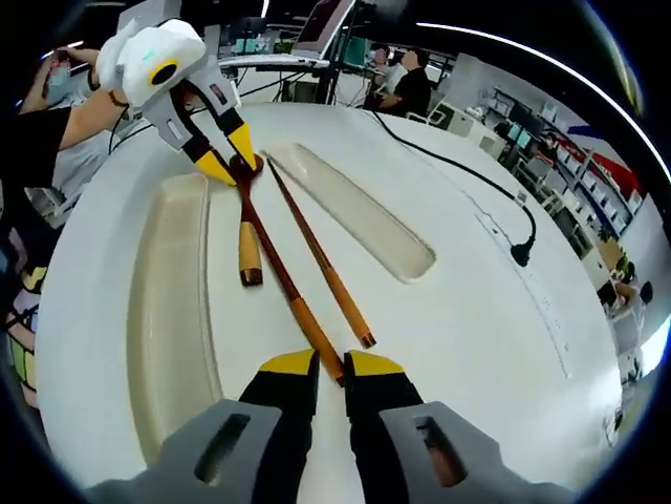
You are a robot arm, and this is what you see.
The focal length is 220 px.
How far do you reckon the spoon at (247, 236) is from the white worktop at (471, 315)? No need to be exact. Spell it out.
twenty centimetres
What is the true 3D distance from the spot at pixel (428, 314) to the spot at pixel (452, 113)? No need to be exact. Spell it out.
three hundred thirty-eight centimetres
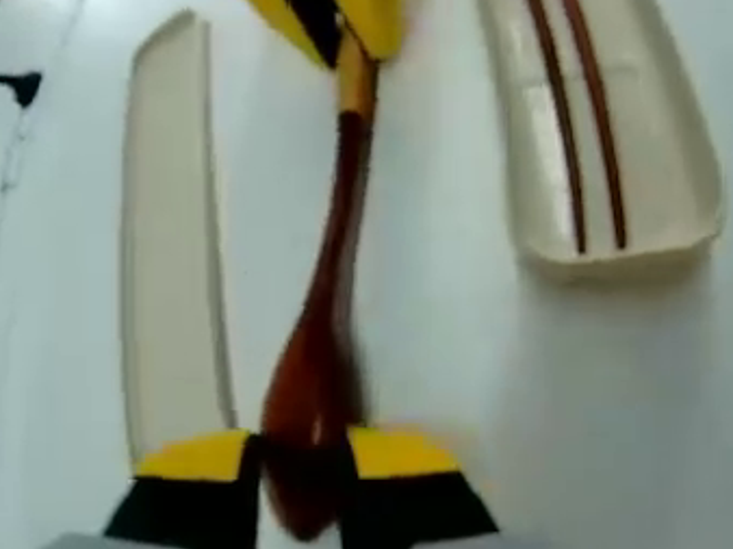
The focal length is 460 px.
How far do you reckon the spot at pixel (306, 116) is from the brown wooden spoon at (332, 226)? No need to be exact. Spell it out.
five centimetres
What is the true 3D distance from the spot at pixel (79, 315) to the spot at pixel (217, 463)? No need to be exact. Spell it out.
sixteen centimetres
